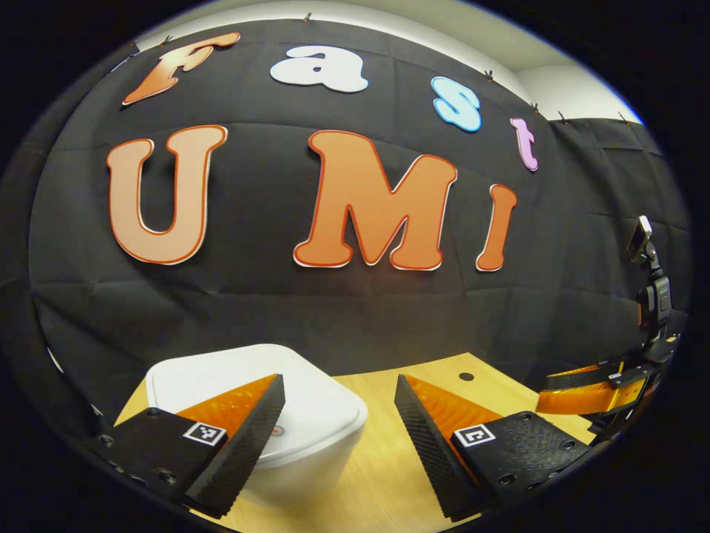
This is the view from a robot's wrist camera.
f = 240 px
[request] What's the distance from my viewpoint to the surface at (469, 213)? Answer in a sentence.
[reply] From the lens, the surface at (469, 213) is about 23.1 inches away.
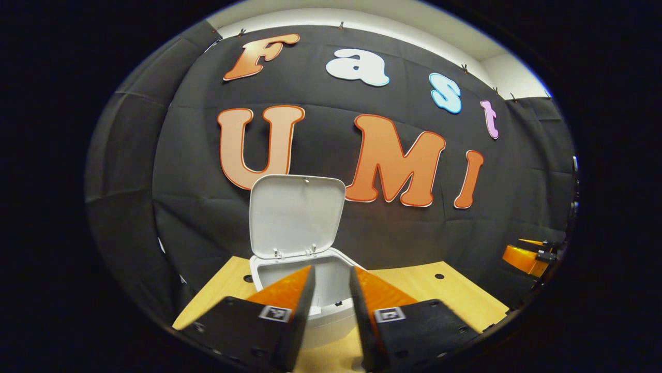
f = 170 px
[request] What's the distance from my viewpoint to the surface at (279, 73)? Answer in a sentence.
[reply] From the lens, the surface at (279, 73) is about 16.5 inches away.
